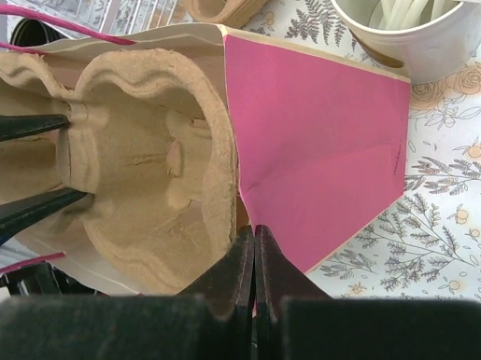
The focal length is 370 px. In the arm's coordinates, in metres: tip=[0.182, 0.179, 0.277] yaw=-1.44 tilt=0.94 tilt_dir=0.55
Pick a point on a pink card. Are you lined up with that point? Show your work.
Pink card: pixel (319, 123)
Where the gripper would land if lowered straight down: (382, 198)
Error right in the picture ≈ 0.011 m (as if seen from straight overhead; perspective puts the point's pixel left of the landing spot)
Error up in the picture ≈ 0.049 m
Picture right, in the arm's axes = (cos(yaw), sin(yaw)) = (cos(-1.44), sin(-1.44)) = (0.130, -0.991)
Picture up, in the arm's axes = (-sin(yaw), cos(yaw)) = (0.991, 0.130)
Move = error right × picture right + error up × picture up = 0.011 × (0.130, -0.991) + 0.049 × (0.991, 0.130) = (0.050, -0.005) m
Goal = tip + move = (0.182, 0.179) + (0.050, -0.005) = (0.232, 0.174) m
Distance to move = √(0.050² + (-0.005)²) = 0.050 m
Lined up (within 0.02 m)? 0.050 ≥ 0.02, so no
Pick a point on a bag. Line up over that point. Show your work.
Bag: pixel (299, 190)
Where the gripper would land if lowered straight down: (382, 198)
Error right in the picture ≈ 0.007 m (as if seen from straight overhead; perspective puts the point's pixel left of the landing spot)
Error up in the picture ≈ 0.017 m
Picture right, in the arm's axes = (cos(yaw), sin(yaw)) = (cos(-1.44), sin(-1.44)) = (0.130, -0.991)
Picture up, in the arm's axes = (-sin(yaw), cos(yaw)) = (0.991, 0.130)
Move = error right × picture right + error up × picture up = 0.007 × (0.130, -0.991) + 0.017 × (0.991, 0.130) = (0.018, -0.005) m
Goal = tip + move = (0.182, 0.179) + (0.018, -0.005) = (0.200, 0.174) m
Distance to move = √(0.018² + (-0.005)²) = 0.019 m
Already lined up (within 0.02 m)? 0.019 < 0.02, so yes
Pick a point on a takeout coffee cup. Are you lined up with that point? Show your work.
Takeout coffee cup: pixel (428, 52)
Where the gripper would land if lowered straight down: (382, 198)
Error right in the picture ≈ 0.050 m
Error up in the picture ≈ 0.112 m
Picture right, in the arm's axes = (cos(yaw), sin(yaw)) = (cos(-1.44), sin(-1.44)) = (0.130, -0.991)
Picture up, in the arm's axes = (-sin(yaw), cos(yaw)) = (0.991, 0.130)
Move = error right × picture right + error up × picture up = 0.050 × (0.130, -0.991) + 0.112 × (0.991, 0.130) = (0.117, -0.035) m
Goal = tip + move = (0.182, 0.179) + (0.117, -0.035) = (0.299, 0.144) m
Distance to move = √(0.117² + (-0.035)²) = 0.122 m
Lined up (within 0.02 m)? 0.122 ≥ 0.02, so no
